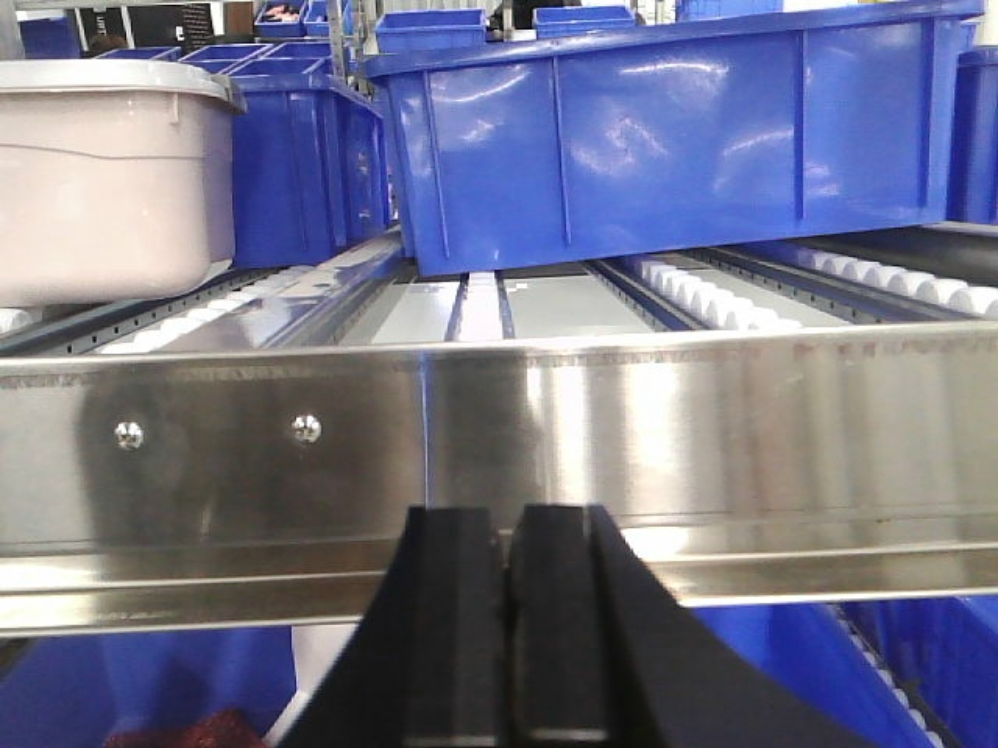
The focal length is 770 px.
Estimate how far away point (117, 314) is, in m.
0.527
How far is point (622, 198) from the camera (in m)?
0.613
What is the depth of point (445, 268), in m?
0.630
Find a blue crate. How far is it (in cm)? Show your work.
Position in the image: (671, 131)
Opposite edges: (394, 166), (954, 107)
Apparent size = √((954 − 394)² + (166 − 107)²) = 563 px
Real size ≈ 42.8 cm
Distance = focal length × real size / apparent size = 770 × 42.8 / 563 = 58.5 cm
